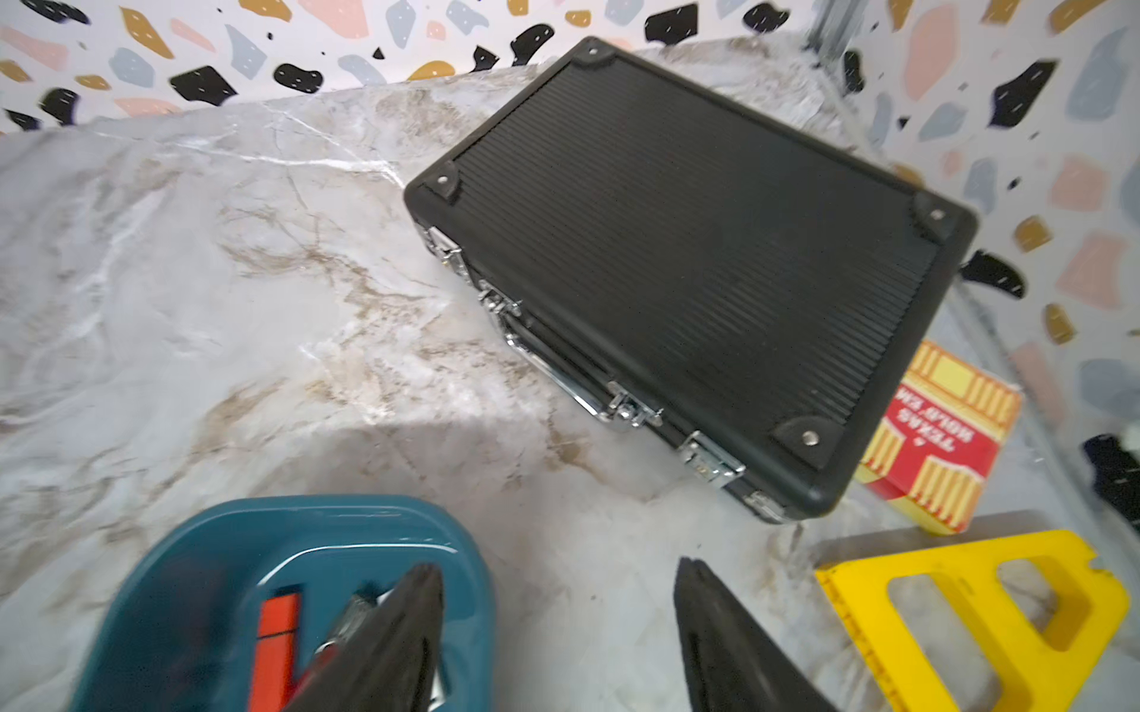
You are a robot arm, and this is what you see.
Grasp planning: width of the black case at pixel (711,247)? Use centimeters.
28.9 centimeters

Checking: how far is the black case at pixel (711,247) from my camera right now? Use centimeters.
22.8 centimeters.

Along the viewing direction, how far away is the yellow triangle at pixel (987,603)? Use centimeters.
It's roughly 19.1 centimeters from the lens.

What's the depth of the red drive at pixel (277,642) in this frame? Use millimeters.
It's 205 millimeters away.

